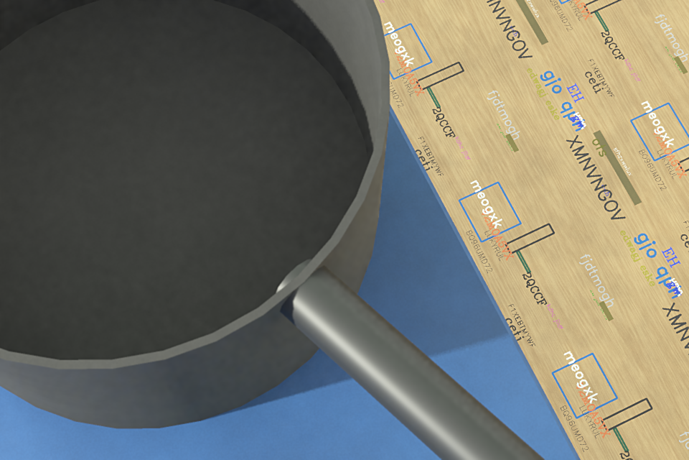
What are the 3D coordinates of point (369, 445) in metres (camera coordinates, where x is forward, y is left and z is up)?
(0.586, -0.010, -0.085)

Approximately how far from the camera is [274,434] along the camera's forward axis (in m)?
0.588

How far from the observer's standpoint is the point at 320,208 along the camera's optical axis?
0.614m

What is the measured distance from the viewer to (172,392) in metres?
0.531

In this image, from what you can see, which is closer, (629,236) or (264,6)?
(264,6)

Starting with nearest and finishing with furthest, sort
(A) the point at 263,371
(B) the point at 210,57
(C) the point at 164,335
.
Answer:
(A) the point at 263,371, (C) the point at 164,335, (B) the point at 210,57

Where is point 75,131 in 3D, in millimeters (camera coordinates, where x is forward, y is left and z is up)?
(627, 114, 41)

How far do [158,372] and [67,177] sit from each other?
15.1cm

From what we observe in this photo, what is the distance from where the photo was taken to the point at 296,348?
1.847 feet

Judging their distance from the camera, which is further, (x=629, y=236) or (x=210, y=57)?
(x=629, y=236)

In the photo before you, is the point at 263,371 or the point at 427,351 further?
the point at 427,351

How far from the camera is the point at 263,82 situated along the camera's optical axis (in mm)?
633

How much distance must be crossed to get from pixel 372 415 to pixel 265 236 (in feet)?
0.281

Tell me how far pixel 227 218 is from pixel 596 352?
69.8 cm

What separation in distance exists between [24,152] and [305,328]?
194 millimetres

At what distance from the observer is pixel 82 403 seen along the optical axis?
1.777 feet

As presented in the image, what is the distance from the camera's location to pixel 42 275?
60.6 cm

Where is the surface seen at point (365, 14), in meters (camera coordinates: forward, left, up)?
(0.528, -0.008, 0.076)

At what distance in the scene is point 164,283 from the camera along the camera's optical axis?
23.80 inches

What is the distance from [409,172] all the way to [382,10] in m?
0.754

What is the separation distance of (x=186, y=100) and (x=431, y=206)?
0.373 ft

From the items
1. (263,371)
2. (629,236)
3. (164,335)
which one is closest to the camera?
(263,371)

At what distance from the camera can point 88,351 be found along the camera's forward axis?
1.955 feet
